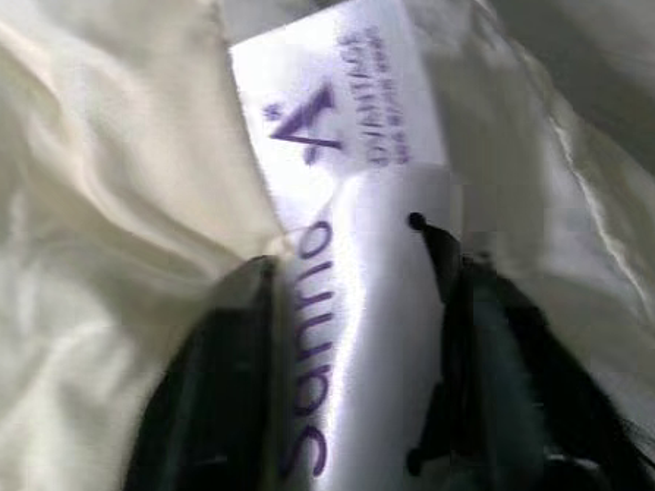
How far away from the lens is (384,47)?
110 mm

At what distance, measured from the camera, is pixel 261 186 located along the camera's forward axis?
11.8cm

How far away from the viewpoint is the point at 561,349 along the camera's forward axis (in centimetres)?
8.0

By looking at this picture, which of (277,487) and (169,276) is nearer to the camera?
(277,487)

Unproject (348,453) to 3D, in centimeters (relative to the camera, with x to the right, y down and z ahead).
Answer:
(0.3, 2.6, 7.8)

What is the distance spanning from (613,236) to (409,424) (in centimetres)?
8.4

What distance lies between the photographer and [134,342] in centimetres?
10.3

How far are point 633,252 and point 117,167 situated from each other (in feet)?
0.379

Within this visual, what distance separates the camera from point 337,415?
3.12 inches

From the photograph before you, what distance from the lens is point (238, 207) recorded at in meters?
0.117

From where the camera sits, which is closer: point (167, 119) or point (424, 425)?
point (424, 425)

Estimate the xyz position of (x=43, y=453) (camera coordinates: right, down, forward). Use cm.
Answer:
(-4.3, 3.1, 9.1)

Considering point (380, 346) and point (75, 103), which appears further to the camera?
point (75, 103)

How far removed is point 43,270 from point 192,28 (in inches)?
2.49

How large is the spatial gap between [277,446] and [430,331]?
0.086 feet

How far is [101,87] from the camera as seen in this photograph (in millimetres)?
126

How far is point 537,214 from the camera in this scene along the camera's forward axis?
138 millimetres

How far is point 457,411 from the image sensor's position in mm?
85

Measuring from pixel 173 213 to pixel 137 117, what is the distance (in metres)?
0.024

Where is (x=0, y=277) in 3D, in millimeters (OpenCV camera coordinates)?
(-60, 6, 108)

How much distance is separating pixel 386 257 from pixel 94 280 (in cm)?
5.6
